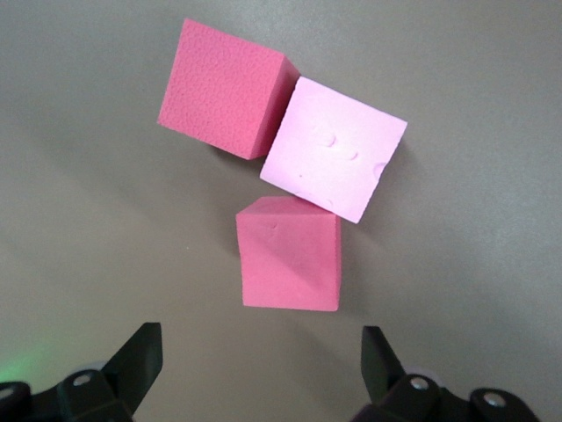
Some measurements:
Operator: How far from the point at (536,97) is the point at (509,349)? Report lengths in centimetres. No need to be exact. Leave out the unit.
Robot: 18
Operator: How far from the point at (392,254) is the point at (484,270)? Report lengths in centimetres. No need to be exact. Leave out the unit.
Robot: 6
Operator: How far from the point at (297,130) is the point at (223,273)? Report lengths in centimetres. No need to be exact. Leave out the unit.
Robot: 15
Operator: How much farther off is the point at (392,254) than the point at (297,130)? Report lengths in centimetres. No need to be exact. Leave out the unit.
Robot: 6
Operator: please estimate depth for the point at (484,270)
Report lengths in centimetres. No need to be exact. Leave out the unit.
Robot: 24
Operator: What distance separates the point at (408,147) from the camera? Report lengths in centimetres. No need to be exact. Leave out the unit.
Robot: 23
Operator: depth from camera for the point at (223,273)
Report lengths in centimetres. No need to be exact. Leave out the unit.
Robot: 28
